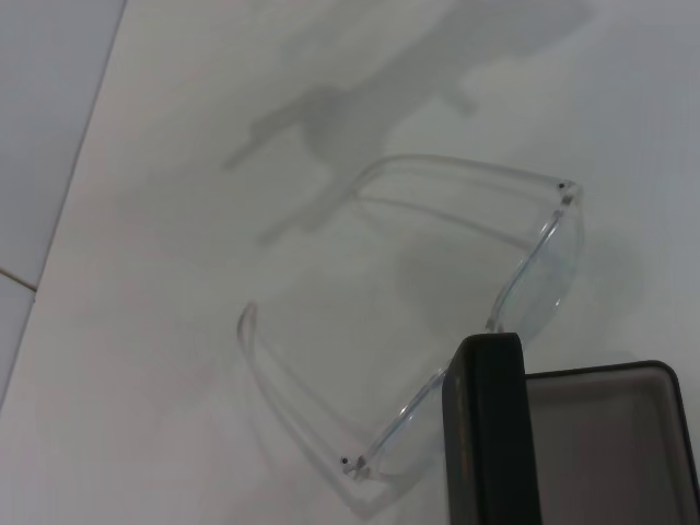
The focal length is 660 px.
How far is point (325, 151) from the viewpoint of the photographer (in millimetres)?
405

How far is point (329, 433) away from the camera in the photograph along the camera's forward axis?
1.036 ft

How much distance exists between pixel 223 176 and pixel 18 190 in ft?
0.48

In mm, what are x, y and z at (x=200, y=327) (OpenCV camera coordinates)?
(-81, 36, 383)

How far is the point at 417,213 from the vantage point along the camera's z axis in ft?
1.16

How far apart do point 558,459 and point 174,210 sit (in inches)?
11.34

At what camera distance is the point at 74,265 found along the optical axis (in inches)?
18.09

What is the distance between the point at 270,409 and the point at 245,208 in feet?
0.44

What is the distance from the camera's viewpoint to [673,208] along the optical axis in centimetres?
29.4

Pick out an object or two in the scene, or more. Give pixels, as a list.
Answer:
- black glasses case [487,439]
- clear glasses [533,264]

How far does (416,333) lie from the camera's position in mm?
320

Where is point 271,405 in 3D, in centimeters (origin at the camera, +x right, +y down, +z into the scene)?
(-3.6, 7.1, 33.7)

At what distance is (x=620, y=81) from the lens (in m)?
0.34

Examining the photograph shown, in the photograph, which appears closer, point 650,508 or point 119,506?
point 650,508

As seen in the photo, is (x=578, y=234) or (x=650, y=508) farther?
(x=578, y=234)

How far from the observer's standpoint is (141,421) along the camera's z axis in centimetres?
36.9

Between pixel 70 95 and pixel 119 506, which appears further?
pixel 70 95

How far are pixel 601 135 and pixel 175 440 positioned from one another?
265 millimetres
